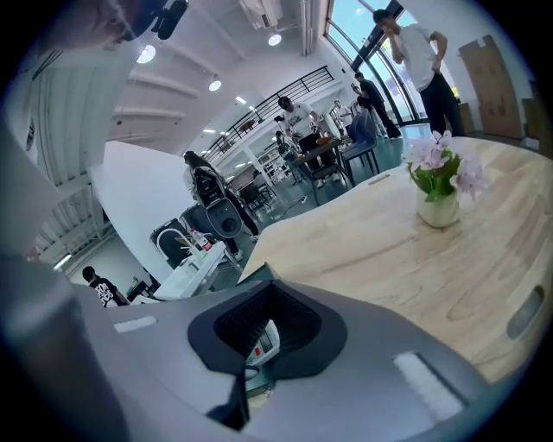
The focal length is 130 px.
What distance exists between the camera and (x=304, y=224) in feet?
1.962

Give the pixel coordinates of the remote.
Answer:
(261, 344)

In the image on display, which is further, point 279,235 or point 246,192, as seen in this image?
point 246,192

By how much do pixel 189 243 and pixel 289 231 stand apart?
0.785 m

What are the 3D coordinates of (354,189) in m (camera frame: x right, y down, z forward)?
(0.391, -0.137, 0.579)

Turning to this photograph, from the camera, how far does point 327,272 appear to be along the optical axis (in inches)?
12.49

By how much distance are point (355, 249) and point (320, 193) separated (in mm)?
1812

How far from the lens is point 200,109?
4724 millimetres

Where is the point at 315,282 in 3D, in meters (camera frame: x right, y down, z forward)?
(0.105, 0.169, 0.310)

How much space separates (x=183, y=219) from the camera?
2.444 meters

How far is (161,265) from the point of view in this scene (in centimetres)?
143.9

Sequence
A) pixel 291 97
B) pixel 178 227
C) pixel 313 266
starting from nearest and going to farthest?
1. pixel 313 266
2. pixel 178 227
3. pixel 291 97

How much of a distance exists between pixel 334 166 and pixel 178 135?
7832 millimetres

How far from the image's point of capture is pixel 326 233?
45.2cm

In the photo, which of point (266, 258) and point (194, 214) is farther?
point (194, 214)

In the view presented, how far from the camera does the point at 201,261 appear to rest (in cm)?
86.5

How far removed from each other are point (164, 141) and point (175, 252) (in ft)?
23.759

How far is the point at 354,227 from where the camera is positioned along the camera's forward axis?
0.388 metres
